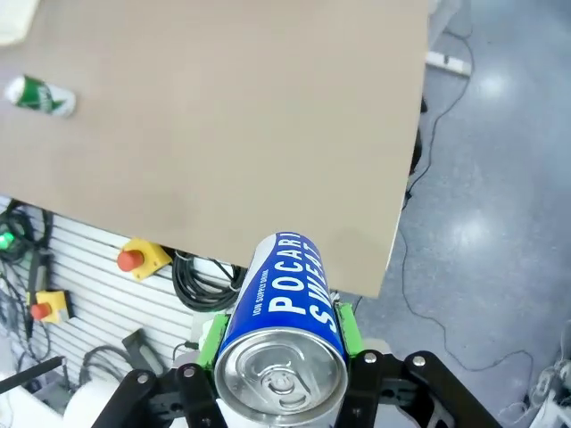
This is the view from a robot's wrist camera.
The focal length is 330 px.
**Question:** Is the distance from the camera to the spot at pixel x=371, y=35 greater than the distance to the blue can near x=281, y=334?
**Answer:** Yes.

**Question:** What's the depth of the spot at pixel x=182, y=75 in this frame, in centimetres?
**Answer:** The spot at pixel x=182, y=75 sits about 41.7 centimetres away.

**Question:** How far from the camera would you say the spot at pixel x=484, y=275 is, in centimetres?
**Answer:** Depth: 117.8 centimetres.

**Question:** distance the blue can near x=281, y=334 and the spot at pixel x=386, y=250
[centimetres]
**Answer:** approx 30.3 centimetres

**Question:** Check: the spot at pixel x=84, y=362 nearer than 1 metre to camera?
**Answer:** Yes.

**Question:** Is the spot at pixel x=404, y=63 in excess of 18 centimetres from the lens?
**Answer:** Yes.

